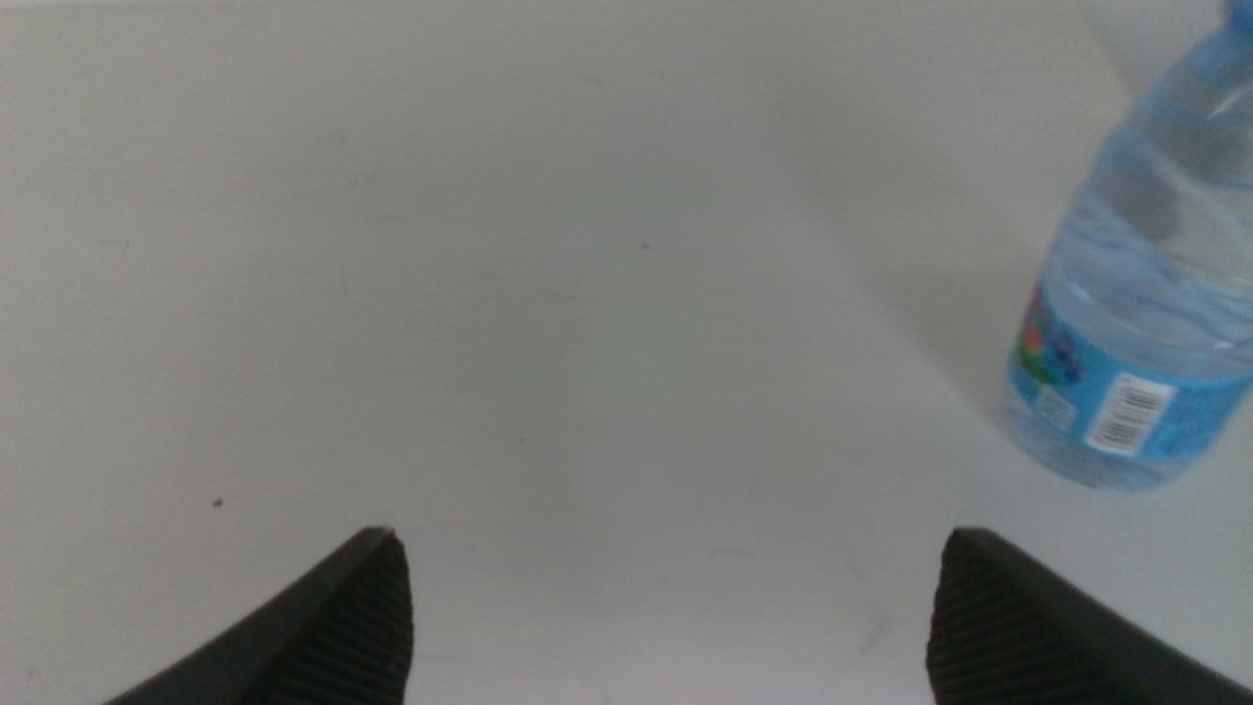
> left or right: which way must the bottle shift to be centred horizontally in the frame?
Left.
> Relative to the barcode at pixel 1138,398, how far left/right, up/down and forward/back is the bottle at pixel 1132,345, using the camera's directions? Measure in cm.
Left: 0.7 cm, then up: 1.5 cm, then back: 0.9 cm.
> Is the gripper opening of 3 cm too narrow to fit around the barcode?
Nope.
